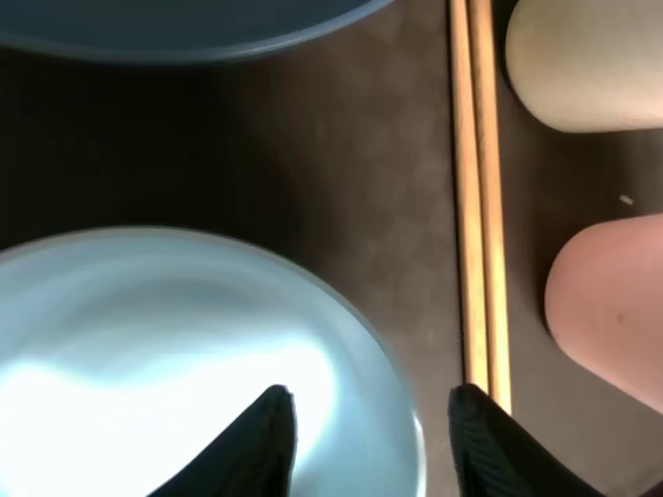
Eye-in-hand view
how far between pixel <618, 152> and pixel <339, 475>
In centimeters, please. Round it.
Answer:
16cm
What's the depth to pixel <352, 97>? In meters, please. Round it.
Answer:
0.15m
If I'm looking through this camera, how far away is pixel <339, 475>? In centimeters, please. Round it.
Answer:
13cm
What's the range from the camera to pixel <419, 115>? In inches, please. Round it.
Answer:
6in
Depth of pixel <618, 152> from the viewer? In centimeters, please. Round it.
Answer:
17cm
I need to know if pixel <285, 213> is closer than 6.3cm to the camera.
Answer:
No
